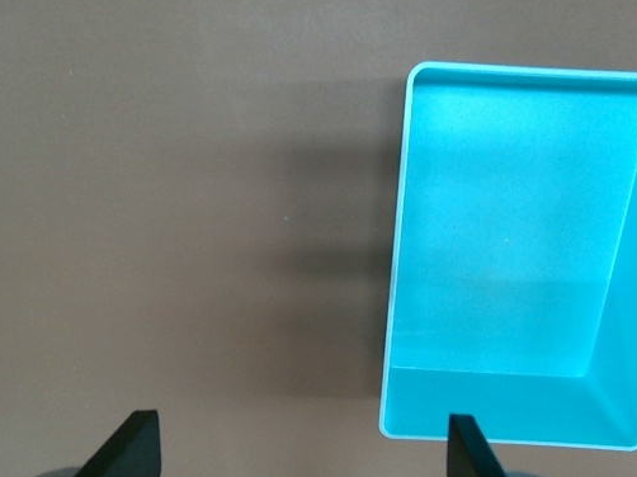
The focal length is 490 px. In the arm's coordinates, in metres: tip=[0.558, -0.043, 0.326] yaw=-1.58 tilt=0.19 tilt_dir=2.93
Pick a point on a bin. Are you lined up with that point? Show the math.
Bin: pixel (522, 386)
Where the gripper would land: (339, 208)
Error right in the picture ≈ 0.191 m
Error up in the picture ≈ -0.188 m
Picture right, in the arm's axes = (cos(yaw), sin(yaw)) = (cos(-1.58), sin(-1.58)) = (-0.009, -1.000)
Picture up, in the arm's axes = (-sin(yaw), cos(yaw)) = (1.000, -0.009)
Move = error right × picture right + error up × picture up = 0.191 × (-0.009, -1.000) + (-0.188) × (1.000, -0.009) = (-0.190, -0.189) m
Goal = tip + move = (0.558, -0.043) + (-0.190, -0.189) = (0.368, -0.232) m
Distance to move = √((-0.190)² + (-0.189)²) = 0.268 m
Lined up (within 0.02 m)? 0.268 ≥ 0.02, so no
